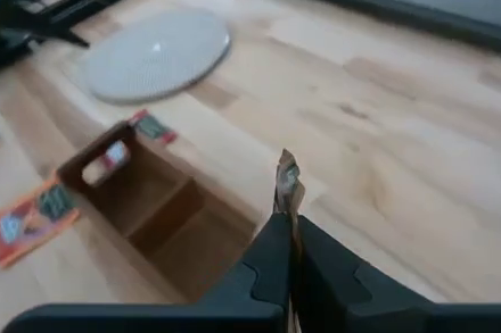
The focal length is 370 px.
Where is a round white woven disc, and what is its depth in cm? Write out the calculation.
Pixel: (154, 58)
Opposite edges: (85, 81), (228, 32)
Size in pixels = sqrt((228 - 85)^2 + (81 - 32)^2) = 151 px
Real size ≈ 19.1 cm
Depth = focal length * real size / size in pixels = 370 * 19.1 / 151 = 46.8 cm
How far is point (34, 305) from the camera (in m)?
0.281
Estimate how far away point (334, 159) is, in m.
0.318
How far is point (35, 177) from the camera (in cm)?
37.6
